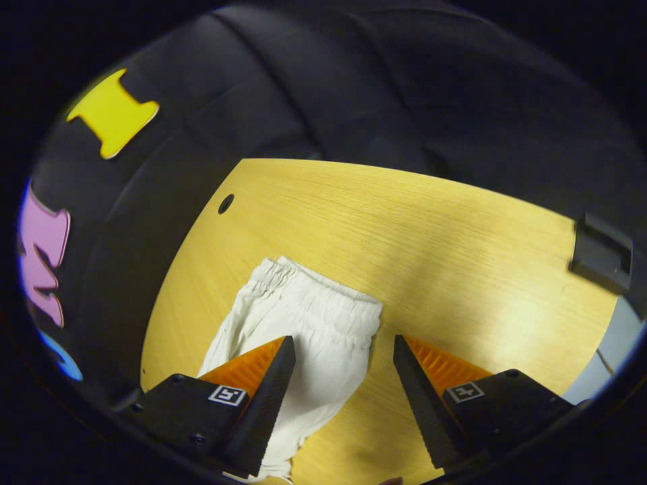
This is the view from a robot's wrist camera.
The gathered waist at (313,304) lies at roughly 17.9 cm from the camera.
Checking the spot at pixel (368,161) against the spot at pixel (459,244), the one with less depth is the spot at pixel (459,244).
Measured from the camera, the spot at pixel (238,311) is 20.3 cm away.
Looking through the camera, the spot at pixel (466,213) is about 16.5 cm away.
